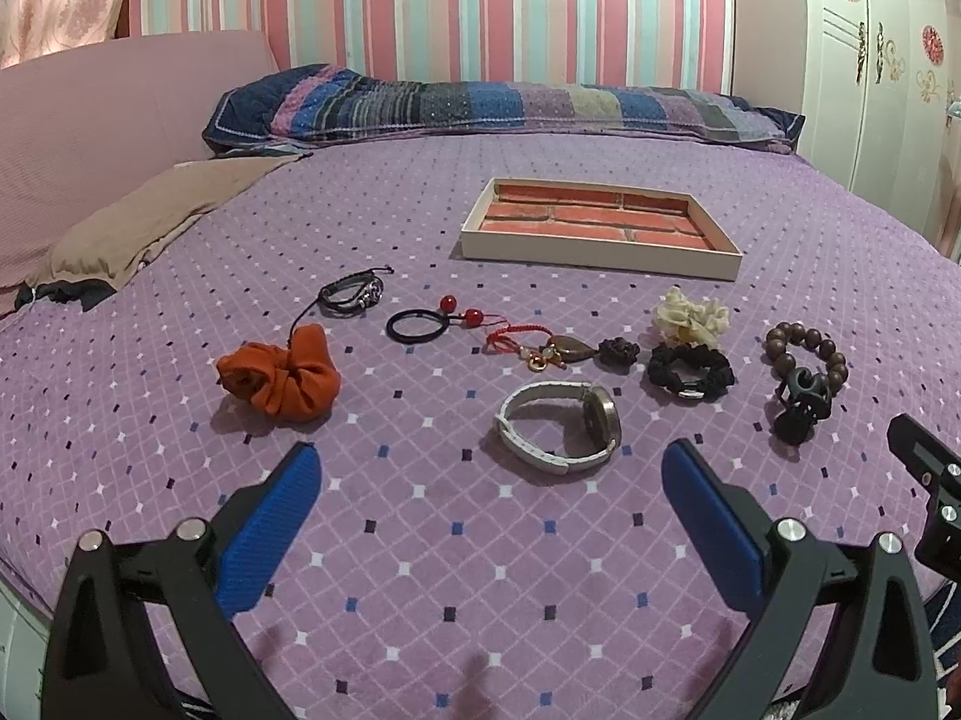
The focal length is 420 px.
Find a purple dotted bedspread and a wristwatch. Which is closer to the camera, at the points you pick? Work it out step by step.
Purple dotted bedspread: pixel (455, 601), depth: about 18.3 cm
Wristwatch: pixel (598, 408), depth: about 24.8 cm
Comparison: 18.3 < 24.8
Closer: purple dotted bedspread
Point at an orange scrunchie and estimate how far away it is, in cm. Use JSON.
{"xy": [294, 384], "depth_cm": 26.0}
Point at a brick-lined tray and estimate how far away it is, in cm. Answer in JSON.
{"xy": [519, 220], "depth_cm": 57.8}
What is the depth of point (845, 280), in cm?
44.4
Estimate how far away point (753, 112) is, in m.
1.341
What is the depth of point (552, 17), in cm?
150.1
